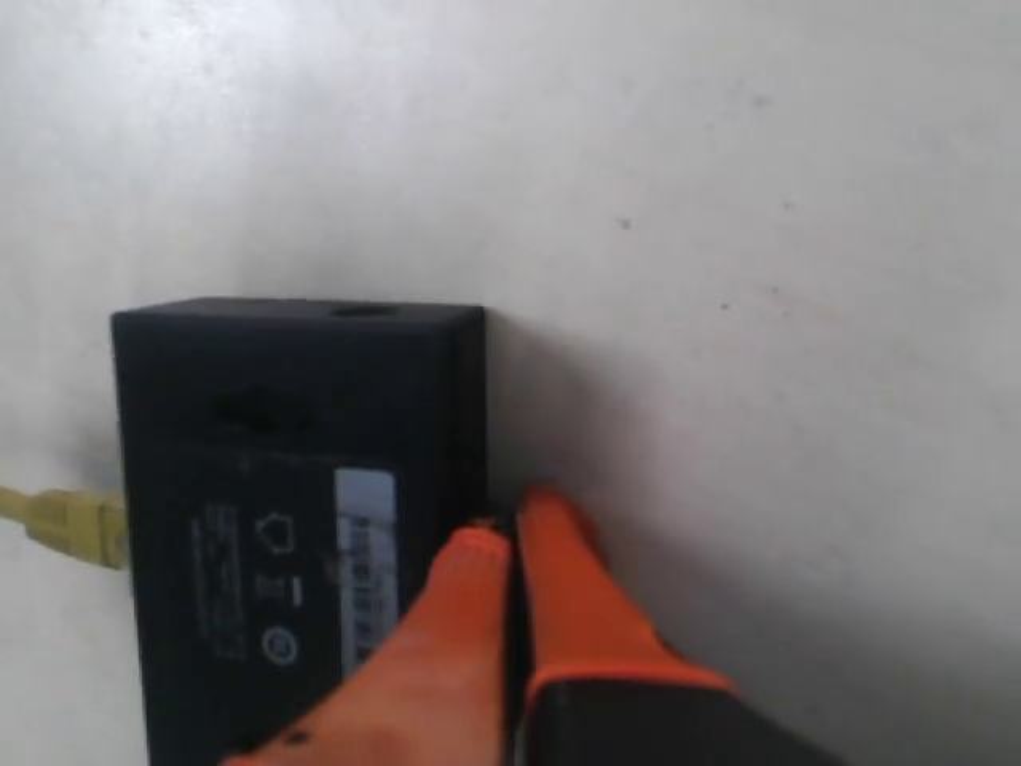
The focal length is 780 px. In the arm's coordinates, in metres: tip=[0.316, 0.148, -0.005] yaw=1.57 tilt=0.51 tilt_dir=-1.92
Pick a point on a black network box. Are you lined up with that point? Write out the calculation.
Black network box: pixel (303, 438)
Spot straight below the gripper: (544, 548)
Gap right in the image ≈ -0.027 m
Gap up in the image ≈ 0.022 m
Image right, in the arm's axes = (cos(yaw), sin(yaw)) = (cos(1.57), sin(1.57)) = (0.001, 1.000)
Image up, in the arm's axes = (-sin(yaw), cos(yaw)) = (-1.000, 0.001)
Move = gap right · image right + gap up · image up = -0.027 · (0.001, 1.000) + 0.022 · (-1.000, 0.001) = (-0.022, -0.027) m
New position = tip + move = (0.316, 0.148) + (-0.022, -0.027) = (0.294, 0.121) m
Length of the move = √((-0.022)² + (-0.027)²) = 0.035 m
Lined up (within 0.02 m)? 0.035 ≥ 0.02, so no
